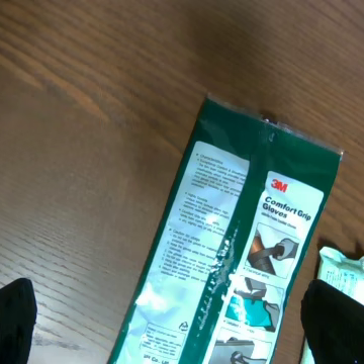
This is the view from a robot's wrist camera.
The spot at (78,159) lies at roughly 27.6 centimeters from the camera.
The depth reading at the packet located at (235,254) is 28.4 centimeters.
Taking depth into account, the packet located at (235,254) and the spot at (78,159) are 15.6 centimeters apart.
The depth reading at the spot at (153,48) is 29.3 centimeters.
